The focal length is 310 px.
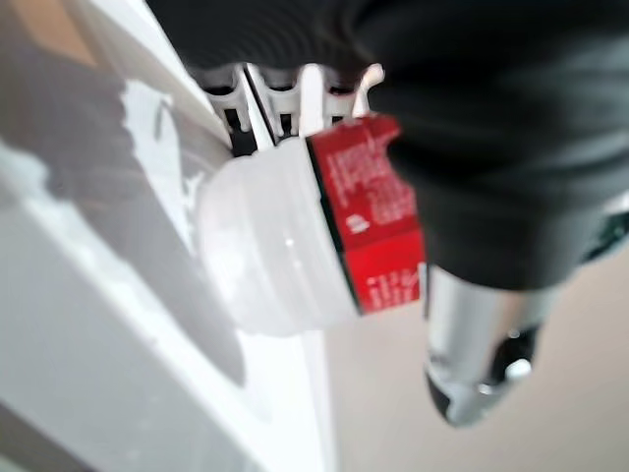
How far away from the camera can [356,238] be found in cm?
9.1

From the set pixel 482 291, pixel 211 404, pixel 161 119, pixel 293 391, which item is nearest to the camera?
pixel 482 291

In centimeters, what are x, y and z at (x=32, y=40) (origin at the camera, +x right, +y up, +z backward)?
(-6.1, 4.5, -6.4)

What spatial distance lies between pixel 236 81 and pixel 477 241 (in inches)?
4.46

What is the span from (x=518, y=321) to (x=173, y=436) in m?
0.084

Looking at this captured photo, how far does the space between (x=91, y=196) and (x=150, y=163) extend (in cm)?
3.1

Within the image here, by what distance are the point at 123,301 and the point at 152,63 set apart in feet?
0.323

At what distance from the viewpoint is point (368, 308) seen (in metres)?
0.106

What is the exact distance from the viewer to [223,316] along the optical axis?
0.112 meters

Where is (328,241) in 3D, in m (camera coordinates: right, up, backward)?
(0.002, 0.004, -0.092)

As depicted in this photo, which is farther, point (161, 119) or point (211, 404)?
point (161, 119)

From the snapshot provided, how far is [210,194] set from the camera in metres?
0.110

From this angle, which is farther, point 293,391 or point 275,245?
point 293,391

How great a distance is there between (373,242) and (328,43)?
0.051 metres

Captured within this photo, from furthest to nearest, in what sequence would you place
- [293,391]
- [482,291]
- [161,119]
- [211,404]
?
[293,391] > [161,119] > [211,404] > [482,291]

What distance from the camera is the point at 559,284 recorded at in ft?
0.207

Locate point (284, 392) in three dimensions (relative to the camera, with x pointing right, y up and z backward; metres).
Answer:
(-0.018, -0.067, -0.148)

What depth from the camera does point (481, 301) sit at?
0.067 m

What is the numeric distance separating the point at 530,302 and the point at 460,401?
0.136ft

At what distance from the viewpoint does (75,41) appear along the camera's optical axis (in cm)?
7.8

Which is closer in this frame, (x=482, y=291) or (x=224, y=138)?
(x=482, y=291)

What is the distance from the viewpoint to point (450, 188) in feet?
0.182

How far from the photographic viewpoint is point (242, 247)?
9.9 centimetres
